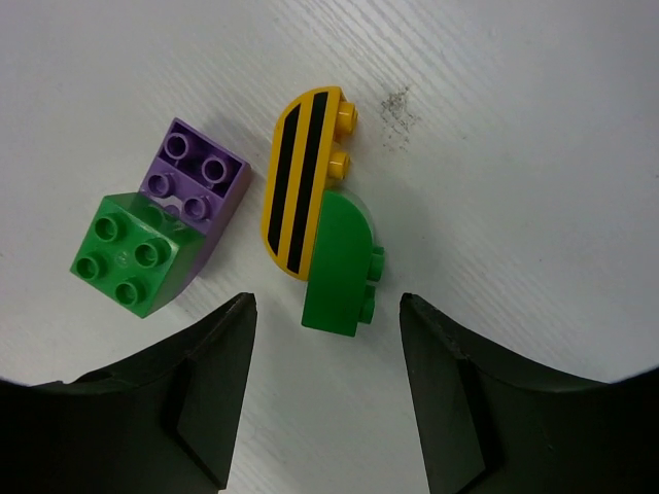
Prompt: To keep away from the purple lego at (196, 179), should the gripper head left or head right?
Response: right

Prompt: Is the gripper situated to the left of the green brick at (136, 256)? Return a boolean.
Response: false

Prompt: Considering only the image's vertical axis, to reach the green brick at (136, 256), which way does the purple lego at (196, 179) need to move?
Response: down

